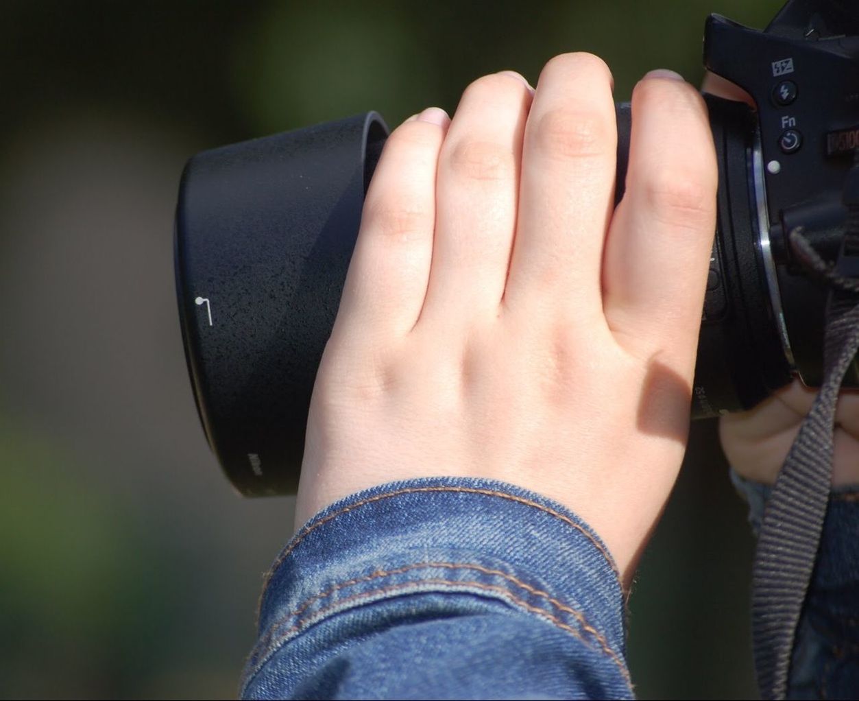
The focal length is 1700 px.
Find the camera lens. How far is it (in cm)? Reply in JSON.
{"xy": [304, 256], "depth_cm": 37.4}
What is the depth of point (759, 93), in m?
0.360
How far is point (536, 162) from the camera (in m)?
0.341
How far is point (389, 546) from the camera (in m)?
0.304
